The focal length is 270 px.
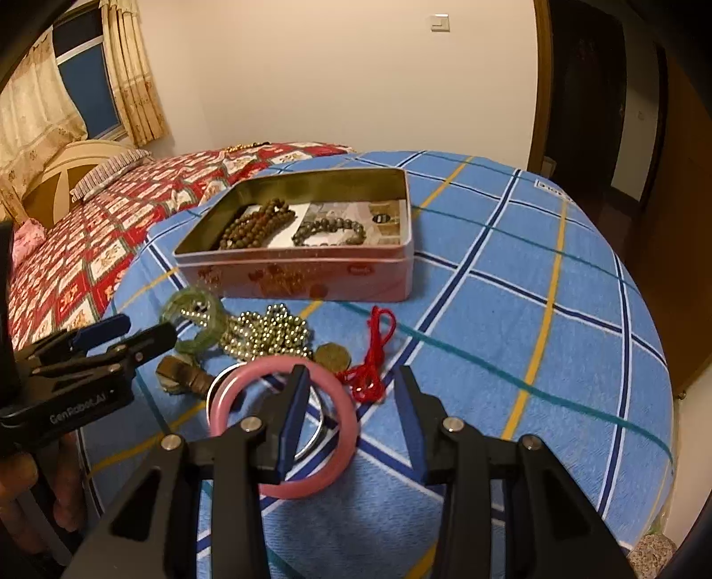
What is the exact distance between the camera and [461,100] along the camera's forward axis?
35.03 inches

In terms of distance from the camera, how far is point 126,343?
112mm

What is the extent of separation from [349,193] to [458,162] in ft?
0.63

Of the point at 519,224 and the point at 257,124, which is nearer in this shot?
the point at 519,224

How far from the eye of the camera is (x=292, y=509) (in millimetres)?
103

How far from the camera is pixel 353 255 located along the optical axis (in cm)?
17.0

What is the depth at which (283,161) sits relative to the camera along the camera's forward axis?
478 millimetres

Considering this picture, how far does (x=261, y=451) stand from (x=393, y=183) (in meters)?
0.28

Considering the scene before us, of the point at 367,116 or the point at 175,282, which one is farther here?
the point at 367,116

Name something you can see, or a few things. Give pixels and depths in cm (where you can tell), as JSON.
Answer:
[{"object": "coin", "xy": [333, 356], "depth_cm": 16.5}, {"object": "silver ring", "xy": [321, 413]}, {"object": "red cord", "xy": [376, 352]}, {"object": "blue checked tablecloth", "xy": [512, 312], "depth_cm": 16.9}, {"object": "pink bangle", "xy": [345, 446]}]

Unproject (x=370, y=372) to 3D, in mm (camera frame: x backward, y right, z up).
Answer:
(-148, 13, -38)

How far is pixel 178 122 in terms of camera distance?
1.56 meters

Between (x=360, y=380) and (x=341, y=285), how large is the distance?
7.0 centimetres

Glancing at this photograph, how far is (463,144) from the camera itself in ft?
3.43

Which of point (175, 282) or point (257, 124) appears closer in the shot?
point (175, 282)

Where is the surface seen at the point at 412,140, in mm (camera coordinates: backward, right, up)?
(-1169, 327, 821)

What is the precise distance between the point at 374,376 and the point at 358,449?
4.2cm

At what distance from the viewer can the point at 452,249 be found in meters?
0.22
